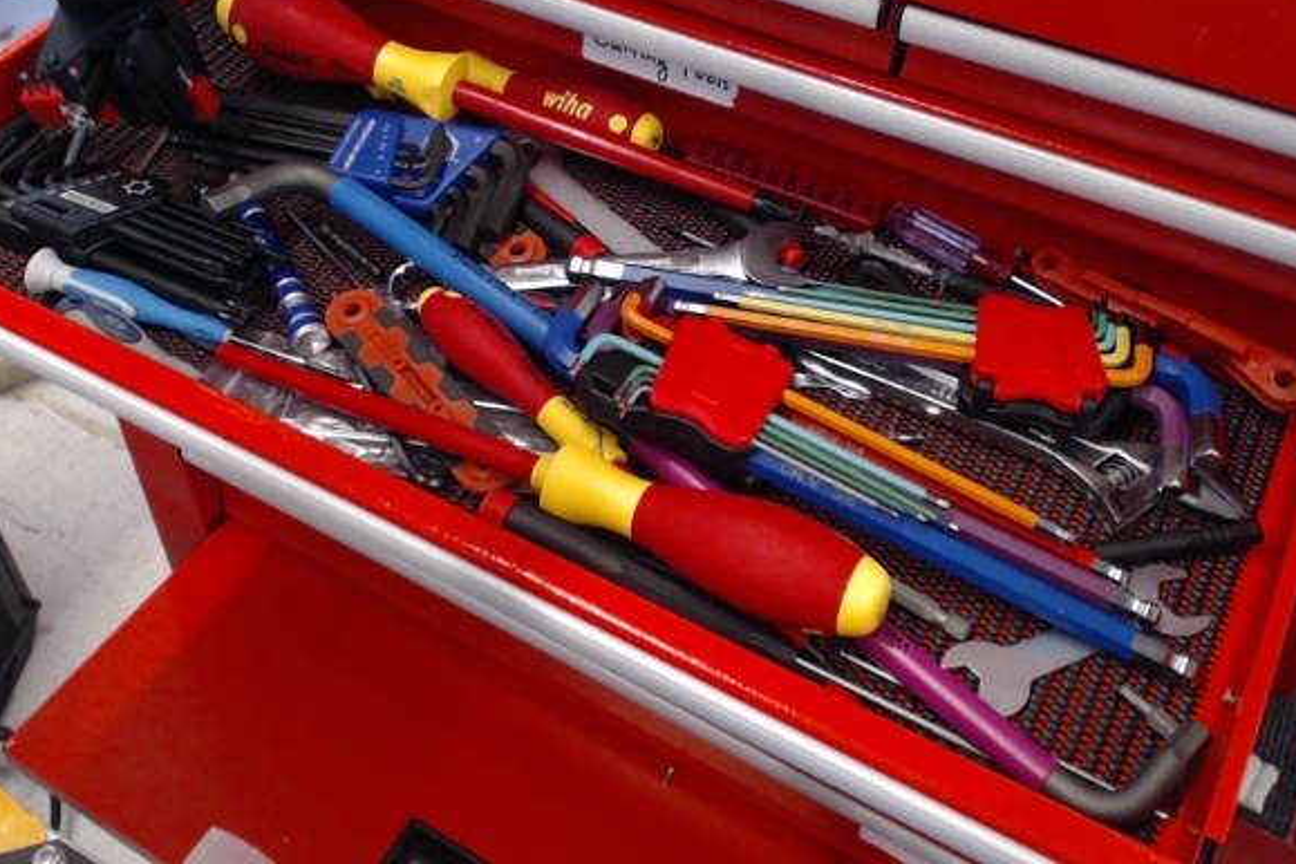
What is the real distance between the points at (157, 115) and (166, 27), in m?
0.034
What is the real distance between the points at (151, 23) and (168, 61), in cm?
1.9
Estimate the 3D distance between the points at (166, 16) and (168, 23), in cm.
0.3
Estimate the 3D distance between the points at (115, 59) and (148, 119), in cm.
4.0
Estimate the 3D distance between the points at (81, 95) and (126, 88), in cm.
3.9
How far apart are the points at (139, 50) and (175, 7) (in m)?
0.034
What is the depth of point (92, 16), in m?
0.490
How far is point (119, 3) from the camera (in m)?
0.492
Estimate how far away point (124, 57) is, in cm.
50.5
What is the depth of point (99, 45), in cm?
50.2
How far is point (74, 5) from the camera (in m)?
0.497
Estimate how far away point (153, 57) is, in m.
0.517
